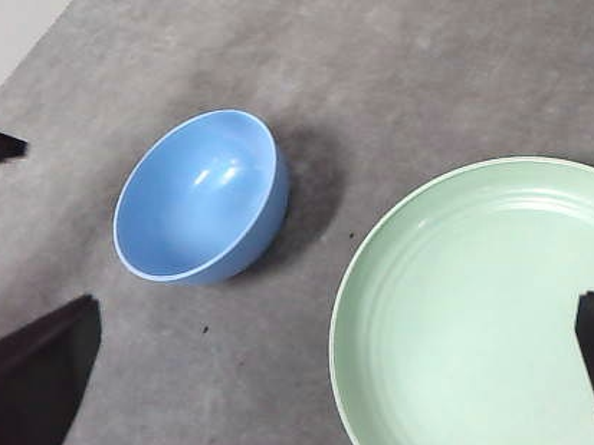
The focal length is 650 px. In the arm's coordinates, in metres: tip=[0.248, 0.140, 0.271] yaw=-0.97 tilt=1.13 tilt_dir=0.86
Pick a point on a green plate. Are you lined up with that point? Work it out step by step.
Green plate: pixel (527, 330)
Where the gripper would land, going straight down: below the picture
Error right in the picture ≈ -0.011 m
Error up in the picture ≈ 0.097 m
Picture right, in the arm's axes = (cos(yaw), sin(yaw)) = (cos(-0.97), sin(-0.97)) = (0.565, -0.825)
Picture up, in the arm's axes = (-sin(yaw), cos(yaw)) = (0.825, 0.565)
Move = error right × picture right + error up × picture up = -0.011 × (0.565, -0.825) + 0.097 × (0.825, 0.565) = (0.074, 0.064) m
Target = tip + move = (0.248, 0.140) + (0.074, 0.064) = (0.322, 0.204) m
Distance to move = √(0.074² + 0.064²) = 0.098 m
Lined up (within 0.02 m)? 0.098 ≥ 0.02, so no
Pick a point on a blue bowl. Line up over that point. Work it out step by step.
Blue bowl: pixel (200, 195)
Where the gripper would land, going straight down: below the picture
Error right in the picture ≈ -0.235 m
Error up in the picture ≈ 0.247 m
Picture right, in the arm's axes = (cos(yaw), sin(yaw)) = (cos(-0.97), sin(-0.97)) = (0.565, -0.825)
Picture up, in the arm's axes = (-sin(yaw), cos(yaw)) = (0.825, 0.565)
Move = error right × picture right + error up × picture up = -0.235 × (0.565, -0.825) + 0.247 × (0.825, 0.565) = (0.071, 0.333) m
Target = tip + move = (0.248, 0.140) + (0.071, 0.333) = (0.319, 0.473) m
Distance to move = √(0.071² + 0.333²) = 0.340 m
Lined up before the move (within 0.02 m)? 0.340 ≥ 0.02, so no
